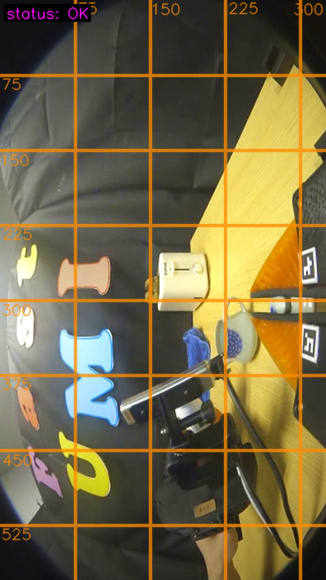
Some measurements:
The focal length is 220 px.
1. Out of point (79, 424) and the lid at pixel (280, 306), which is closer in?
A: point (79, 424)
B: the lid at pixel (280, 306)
B
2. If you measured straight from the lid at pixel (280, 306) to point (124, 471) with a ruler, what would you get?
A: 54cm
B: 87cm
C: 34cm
B
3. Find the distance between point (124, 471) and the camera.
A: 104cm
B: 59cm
B
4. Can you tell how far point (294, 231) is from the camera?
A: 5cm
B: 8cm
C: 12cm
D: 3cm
B
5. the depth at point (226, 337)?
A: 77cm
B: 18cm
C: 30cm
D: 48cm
C
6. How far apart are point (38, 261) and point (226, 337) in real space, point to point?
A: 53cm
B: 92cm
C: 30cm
B
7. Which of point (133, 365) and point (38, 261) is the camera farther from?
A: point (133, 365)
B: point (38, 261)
B
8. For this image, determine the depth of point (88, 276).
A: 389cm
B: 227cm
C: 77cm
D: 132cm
C
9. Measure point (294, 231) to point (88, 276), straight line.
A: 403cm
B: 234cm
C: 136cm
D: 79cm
D
